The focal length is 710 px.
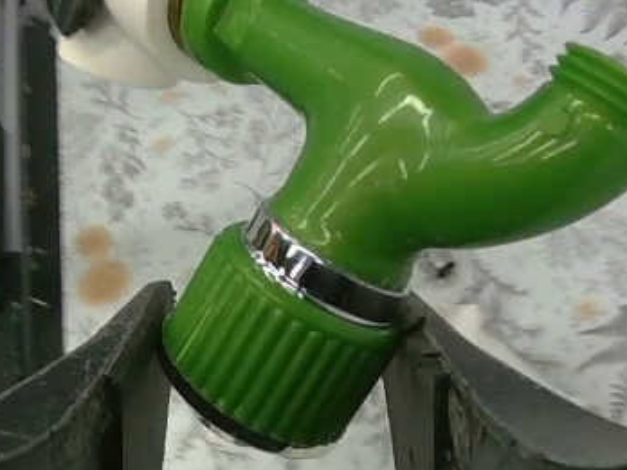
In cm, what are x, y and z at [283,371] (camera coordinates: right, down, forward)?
(-0.5, 2.2, 11.4)

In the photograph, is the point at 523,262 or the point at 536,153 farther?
the point at 523,262

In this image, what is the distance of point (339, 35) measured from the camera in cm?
12.6

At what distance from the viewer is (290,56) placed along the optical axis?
12.8cm

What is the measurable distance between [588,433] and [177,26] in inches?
4.51

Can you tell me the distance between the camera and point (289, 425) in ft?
0.38

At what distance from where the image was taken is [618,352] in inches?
17.69

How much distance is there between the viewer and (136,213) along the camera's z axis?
1.790 ft

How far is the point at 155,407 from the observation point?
0.12 m

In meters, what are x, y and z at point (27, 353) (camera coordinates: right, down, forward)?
(-0.199, 0.083, 0.485)

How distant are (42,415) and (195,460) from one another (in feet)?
1.21

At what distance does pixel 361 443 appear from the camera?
428 mm

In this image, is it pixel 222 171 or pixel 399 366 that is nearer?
pixel 399 366

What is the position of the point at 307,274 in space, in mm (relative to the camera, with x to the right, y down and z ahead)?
(-1, 6, 114)

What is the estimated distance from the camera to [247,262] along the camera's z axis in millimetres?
117

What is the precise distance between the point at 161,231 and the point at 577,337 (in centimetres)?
30.2

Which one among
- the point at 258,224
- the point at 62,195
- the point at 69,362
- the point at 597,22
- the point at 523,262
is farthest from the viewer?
the point at 597,22

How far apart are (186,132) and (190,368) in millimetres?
495

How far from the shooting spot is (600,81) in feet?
0.32

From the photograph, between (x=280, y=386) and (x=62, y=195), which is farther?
(x=62, y=195)

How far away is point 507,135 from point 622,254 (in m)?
0.43

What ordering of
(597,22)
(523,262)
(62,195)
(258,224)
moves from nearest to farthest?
(258,224)
(523,262)
(62,195)
(597,22)

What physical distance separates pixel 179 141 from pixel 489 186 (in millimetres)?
505
